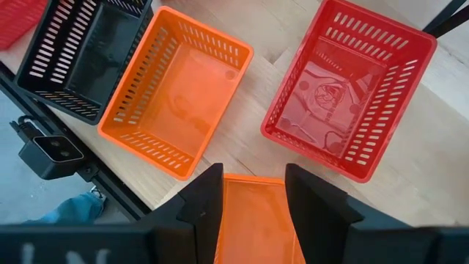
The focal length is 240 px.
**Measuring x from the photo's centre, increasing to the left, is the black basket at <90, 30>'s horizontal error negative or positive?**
positive

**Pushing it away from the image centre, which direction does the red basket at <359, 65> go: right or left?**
right

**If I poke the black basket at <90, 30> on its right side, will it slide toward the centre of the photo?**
no

